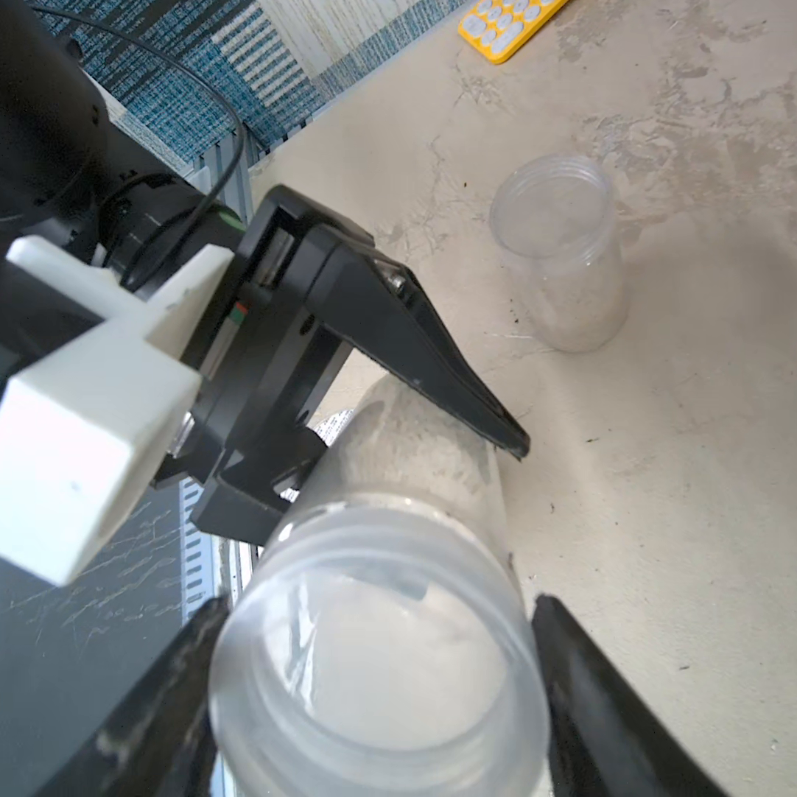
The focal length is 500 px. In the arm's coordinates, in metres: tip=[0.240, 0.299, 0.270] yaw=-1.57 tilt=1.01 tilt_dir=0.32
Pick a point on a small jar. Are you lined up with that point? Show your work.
Small jar: at (553, 222)
Spot straight below the gripper: (383, 635)
Gap right in the image: about 0.036 m
Gap up in the image: about 0.179 m
Image right, in the arm's axes = (cos(yaw), sin(yaw)) = (cos(-1.57), sin(-1.57)) = (0.001, -1.000)
Image up, in the arm's axes = (-sin(yaw), cos(yaw)) = (1.000, 0.001)
Move = gap right * image right + gap up * image up = 0.036 * (0.001, -1.000) + 0.179 * (1.000, 0.001) = (0.179, -0.036) m
New position = tip + move = (0.240, 0.299) + (0.179, -0.036) = (0.419, 0.263) m
Distance to move = sqrt(0.179^2 + (-0.036)^2) = 0.183 m
Lined up (within 0.02 m)? 0.183 >= 0.02, so no
